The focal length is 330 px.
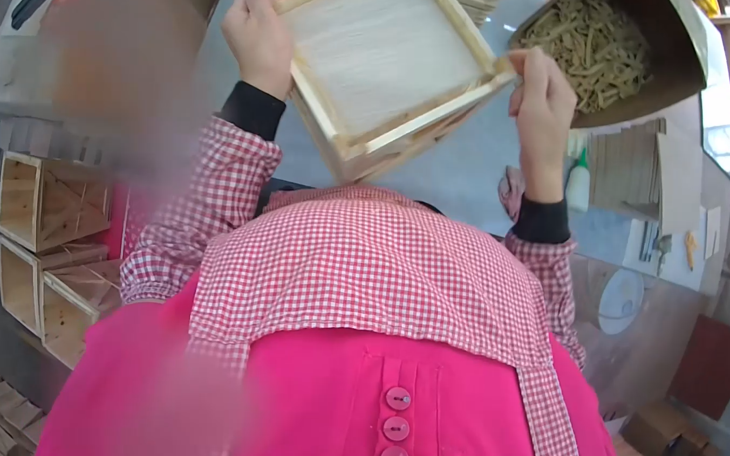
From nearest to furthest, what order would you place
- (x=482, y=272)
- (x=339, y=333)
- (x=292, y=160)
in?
(x=339, y=333) → (x=482, y=272) → (x=292, y=160)

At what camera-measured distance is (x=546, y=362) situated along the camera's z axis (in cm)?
18.4

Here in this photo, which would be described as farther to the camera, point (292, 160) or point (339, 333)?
point (292, 160)

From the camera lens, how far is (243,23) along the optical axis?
25.0cm

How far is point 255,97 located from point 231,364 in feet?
0.781

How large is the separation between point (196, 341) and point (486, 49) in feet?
1.176

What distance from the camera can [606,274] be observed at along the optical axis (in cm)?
112.4

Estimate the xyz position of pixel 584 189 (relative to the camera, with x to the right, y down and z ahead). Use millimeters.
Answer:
(519, -86, 653)

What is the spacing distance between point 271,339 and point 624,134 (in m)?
0.841

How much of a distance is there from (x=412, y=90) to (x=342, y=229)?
7.39 inches

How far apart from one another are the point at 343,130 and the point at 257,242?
6.18 inches

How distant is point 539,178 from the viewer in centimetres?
29.3

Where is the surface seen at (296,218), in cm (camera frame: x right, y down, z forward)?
(-4.5, -0.6, 21.6)

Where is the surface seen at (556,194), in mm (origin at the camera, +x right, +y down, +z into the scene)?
(195, -32, 297)

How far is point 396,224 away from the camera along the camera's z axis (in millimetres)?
228

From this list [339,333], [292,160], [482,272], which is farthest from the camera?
[292,160]

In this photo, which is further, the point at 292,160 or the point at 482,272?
the point at 292,160

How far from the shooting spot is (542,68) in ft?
0.825

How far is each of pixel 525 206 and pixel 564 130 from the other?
3.79 inches

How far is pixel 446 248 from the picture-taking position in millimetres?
217

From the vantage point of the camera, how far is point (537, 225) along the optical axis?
1.021 feet

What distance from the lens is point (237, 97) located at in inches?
11.04
